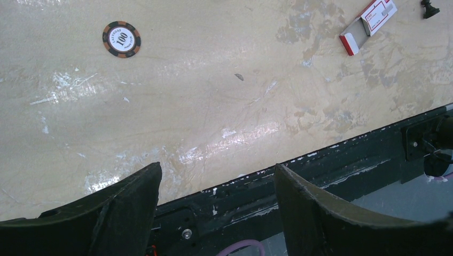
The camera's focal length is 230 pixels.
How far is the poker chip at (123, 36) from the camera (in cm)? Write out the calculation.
Actual size ≈ 4.0 cm
Edges: (109, 51), (133, 27)
Size in the image = √((133 - 109)² + (51 - 27)²) = 34 px
Depth = focal length · actual size / size in the image = 230 · 4.0 / 34 = 27.1 cm
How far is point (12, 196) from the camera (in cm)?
24.8
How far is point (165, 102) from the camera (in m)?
0.287
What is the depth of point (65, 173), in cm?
26.2
